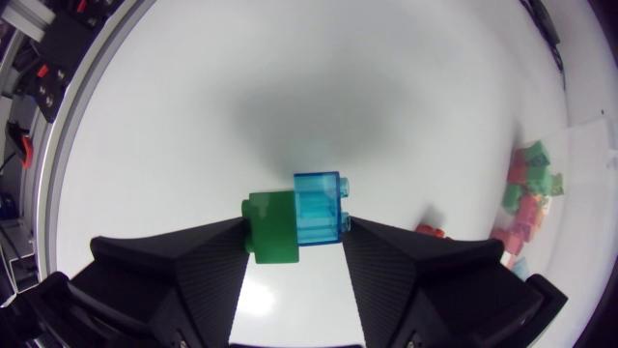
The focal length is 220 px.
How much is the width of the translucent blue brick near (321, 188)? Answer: 2.2 centimeters
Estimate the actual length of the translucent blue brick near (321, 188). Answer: 3.6 centimeters
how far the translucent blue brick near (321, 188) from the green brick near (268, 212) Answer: 2.8 centimeters
